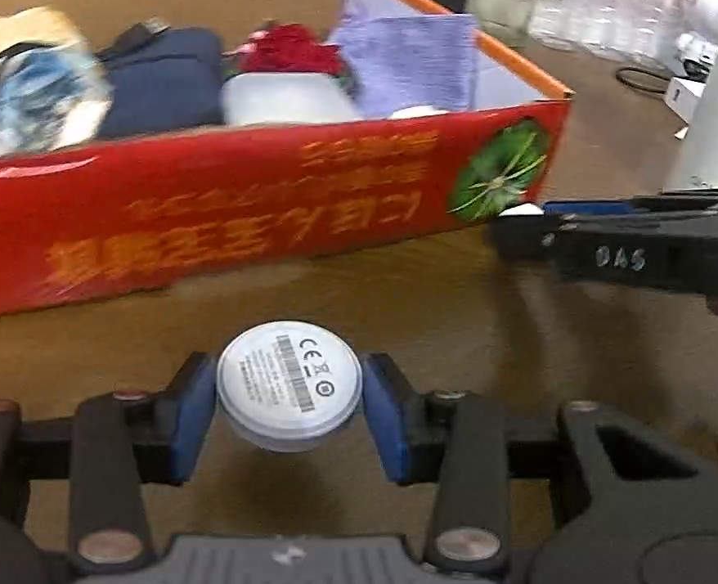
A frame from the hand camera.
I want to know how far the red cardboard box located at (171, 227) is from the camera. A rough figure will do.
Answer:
8 inches
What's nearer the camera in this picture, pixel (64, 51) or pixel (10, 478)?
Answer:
Pixel (10, 478)
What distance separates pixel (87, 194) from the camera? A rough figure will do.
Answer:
7 inches
